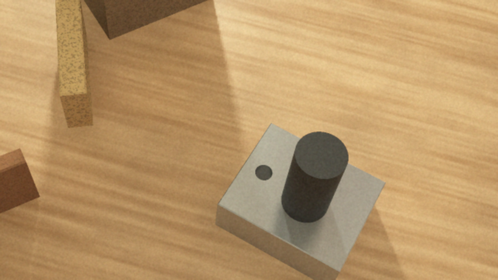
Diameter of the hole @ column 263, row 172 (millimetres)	8
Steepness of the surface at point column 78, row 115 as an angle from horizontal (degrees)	90
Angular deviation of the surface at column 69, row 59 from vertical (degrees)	90
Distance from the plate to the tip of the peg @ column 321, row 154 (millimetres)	44
